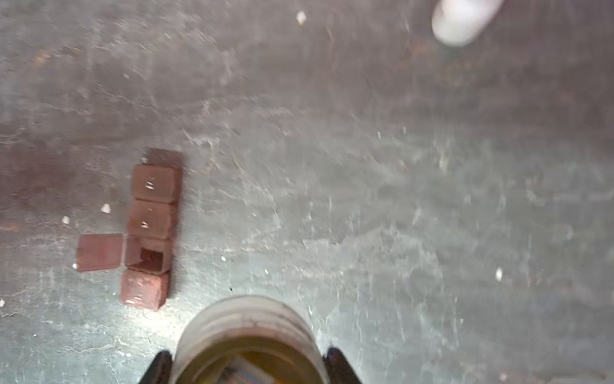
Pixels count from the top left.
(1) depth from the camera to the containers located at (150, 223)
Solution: Approximately 27.6 cm
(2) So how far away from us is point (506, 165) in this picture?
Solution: Approximately 27.4 cm
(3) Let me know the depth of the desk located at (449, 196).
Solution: Approximately 27.7 cm
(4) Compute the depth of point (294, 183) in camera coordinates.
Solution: Approximately 28.8 cm
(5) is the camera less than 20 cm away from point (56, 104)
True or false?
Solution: False
